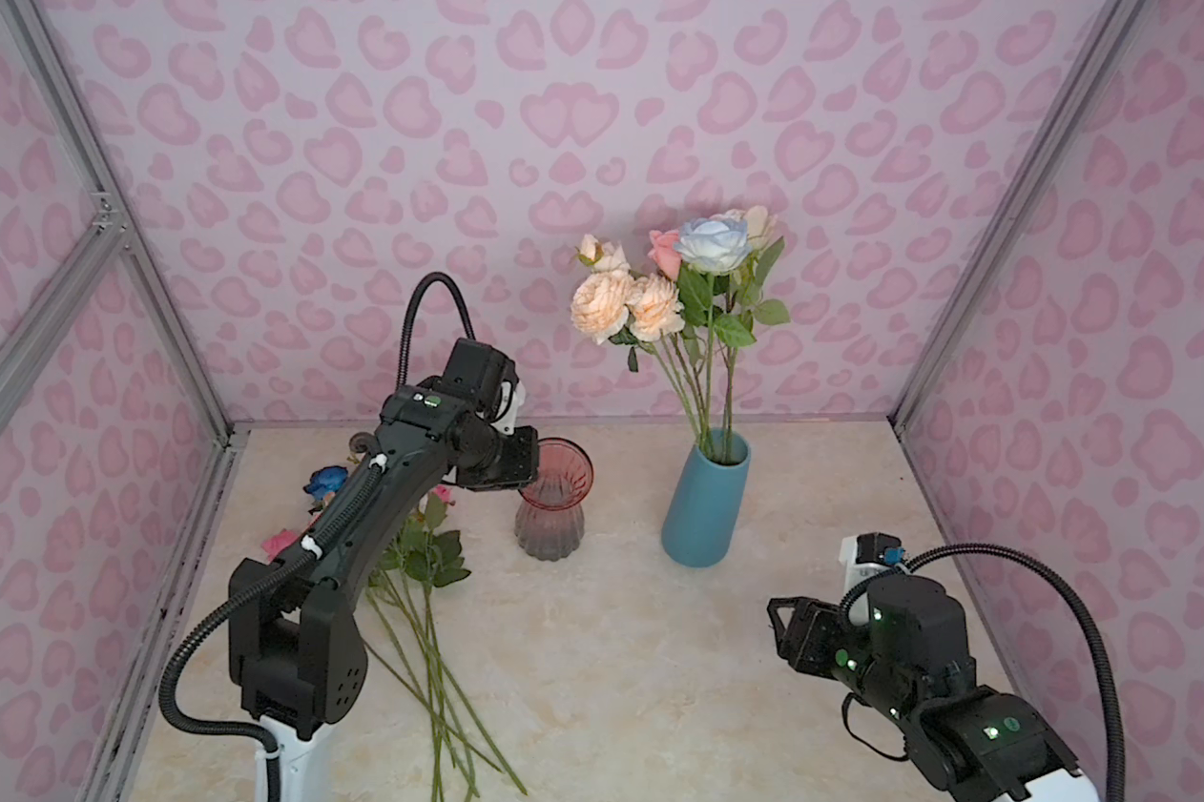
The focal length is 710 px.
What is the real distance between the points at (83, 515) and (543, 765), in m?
0.66
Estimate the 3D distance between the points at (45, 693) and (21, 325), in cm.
42.2
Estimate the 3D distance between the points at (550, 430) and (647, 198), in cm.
41.3
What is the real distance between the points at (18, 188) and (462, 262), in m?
0.53
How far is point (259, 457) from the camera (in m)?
1.21
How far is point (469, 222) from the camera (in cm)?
99.7
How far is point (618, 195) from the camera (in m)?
0.97
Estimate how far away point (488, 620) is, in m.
0.99
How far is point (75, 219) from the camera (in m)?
0.90
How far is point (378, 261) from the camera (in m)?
1.04
